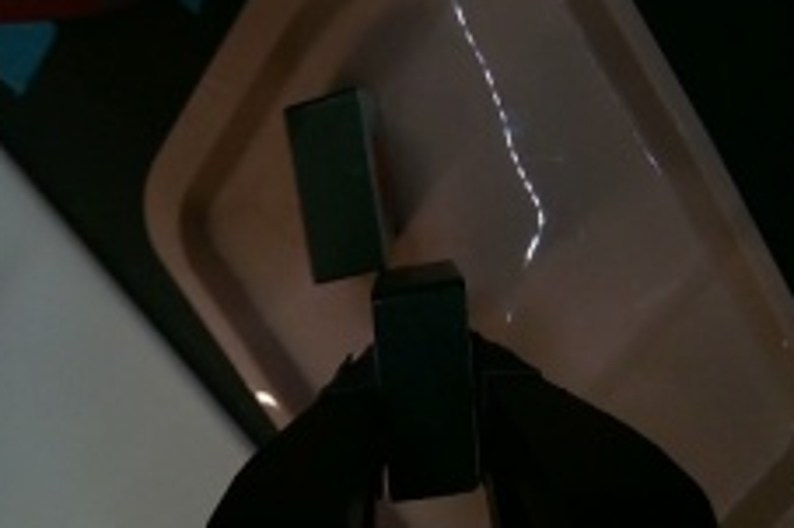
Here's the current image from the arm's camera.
i need the depth for the dark oblong sushi block located at 341,173 Answer: 14.5 cm
What would you say the width of the dark oblong sushi block located at 341,173 is? Answer: 2.0 cm
The flat pink tray located at 582,243 is how far from the camera? Answer: 18.3 cm
